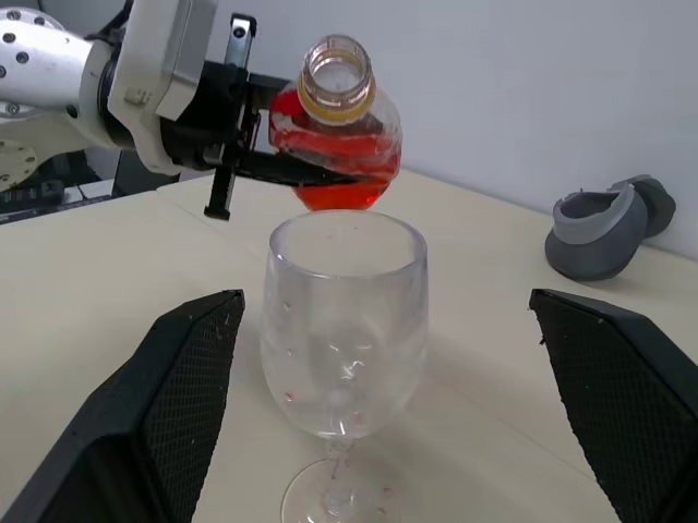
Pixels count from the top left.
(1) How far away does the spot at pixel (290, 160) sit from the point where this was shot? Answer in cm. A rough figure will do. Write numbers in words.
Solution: twenty-two centimetres
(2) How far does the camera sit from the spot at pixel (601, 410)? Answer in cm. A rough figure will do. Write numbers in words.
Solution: eight centimetres
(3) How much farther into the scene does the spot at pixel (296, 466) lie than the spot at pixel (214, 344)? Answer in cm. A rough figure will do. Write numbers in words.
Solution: eighteen centimetres
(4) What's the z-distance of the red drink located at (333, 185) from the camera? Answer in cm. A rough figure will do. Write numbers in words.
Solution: twenty-three centimetres
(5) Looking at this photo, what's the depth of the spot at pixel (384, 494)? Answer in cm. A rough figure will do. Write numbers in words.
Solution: twenty-five centimetres
